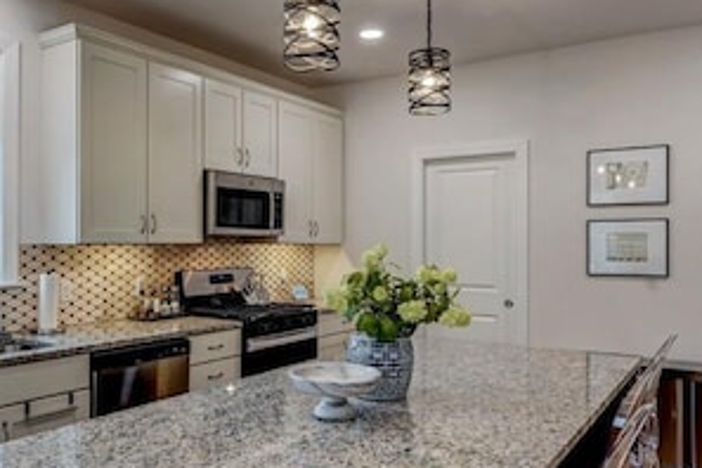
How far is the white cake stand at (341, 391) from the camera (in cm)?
177.9
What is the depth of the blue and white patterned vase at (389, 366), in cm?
196.5
